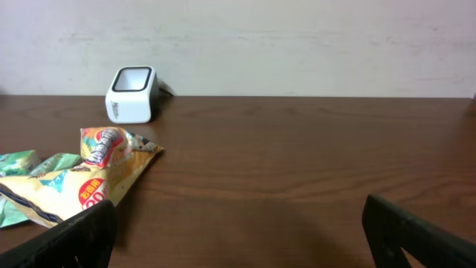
Stretching a string straight from the camera to each, which of the yellowish wrapper or the teal packet @ 62,161 needs less string? Return JSON.
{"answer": "the yellowish wrapper"}
Relative to the yellowish wrapper, does the gripper go toward or away from it when sliding slightly right in the camera's view? Return JSON.
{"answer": "away from"}
